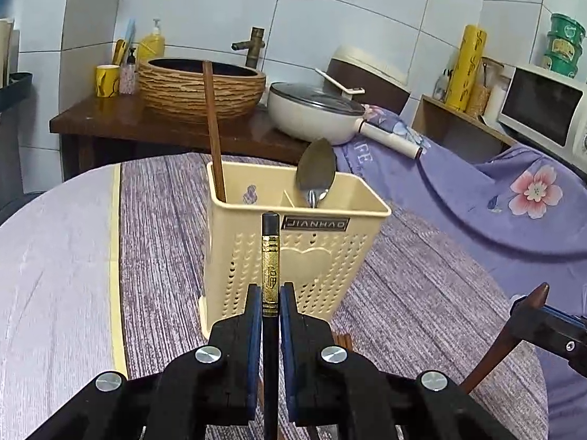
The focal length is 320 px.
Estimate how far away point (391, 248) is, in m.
0.493
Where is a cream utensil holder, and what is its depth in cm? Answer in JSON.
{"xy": [324, 245], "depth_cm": 24.7}
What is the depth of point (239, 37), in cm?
106.5
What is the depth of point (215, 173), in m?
0.250
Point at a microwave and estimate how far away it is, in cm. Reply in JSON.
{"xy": [543, 117], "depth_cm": 70.7}
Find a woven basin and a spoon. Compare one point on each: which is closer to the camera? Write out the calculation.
Woven basin: at (171, 84), depth ≈ 73.8 cm
Spoon: at (318, 165), depth ≈ 27.6 cm
Compare the depths: 27.6 < 73.8
Answer: spoon
